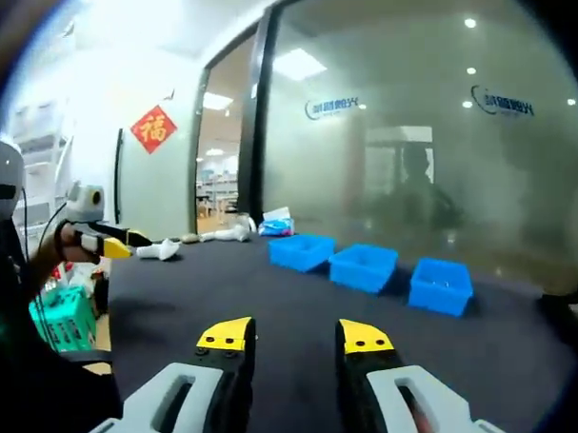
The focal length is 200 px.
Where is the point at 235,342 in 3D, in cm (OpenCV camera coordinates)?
(-2.4, 5.5, 7.4)

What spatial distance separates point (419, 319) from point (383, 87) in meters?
0.683

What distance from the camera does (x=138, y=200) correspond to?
1.345m

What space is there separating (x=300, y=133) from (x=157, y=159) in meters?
1.316

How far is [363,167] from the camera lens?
62.7 cm

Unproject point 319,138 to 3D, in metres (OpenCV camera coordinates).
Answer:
(0.116, -0.305, 0.739)

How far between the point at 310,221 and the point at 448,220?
514 millimetres

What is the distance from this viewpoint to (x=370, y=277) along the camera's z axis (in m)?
0.342

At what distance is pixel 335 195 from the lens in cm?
71.3

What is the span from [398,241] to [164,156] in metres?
1.763

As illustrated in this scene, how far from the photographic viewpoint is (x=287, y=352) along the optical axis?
0.654 feet

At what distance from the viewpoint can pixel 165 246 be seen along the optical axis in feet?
1.546

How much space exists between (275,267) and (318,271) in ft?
0.340

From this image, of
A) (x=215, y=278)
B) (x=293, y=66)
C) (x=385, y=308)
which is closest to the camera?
(x=385, y=308)

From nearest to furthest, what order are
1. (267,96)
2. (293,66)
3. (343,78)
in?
(343,78) < (293,66) < (267,96)

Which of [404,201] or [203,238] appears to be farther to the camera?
[203,238]

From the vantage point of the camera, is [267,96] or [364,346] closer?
[364,346]

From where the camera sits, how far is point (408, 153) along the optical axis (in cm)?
51.5

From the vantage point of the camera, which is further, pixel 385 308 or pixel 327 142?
pixel 327 142

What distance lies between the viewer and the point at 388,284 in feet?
1.241

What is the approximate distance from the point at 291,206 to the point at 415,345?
0.732 meters

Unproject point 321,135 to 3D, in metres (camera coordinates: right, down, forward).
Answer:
(0.122, -0.314, 0.730)

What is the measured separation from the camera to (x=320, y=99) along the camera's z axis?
2.341 feet
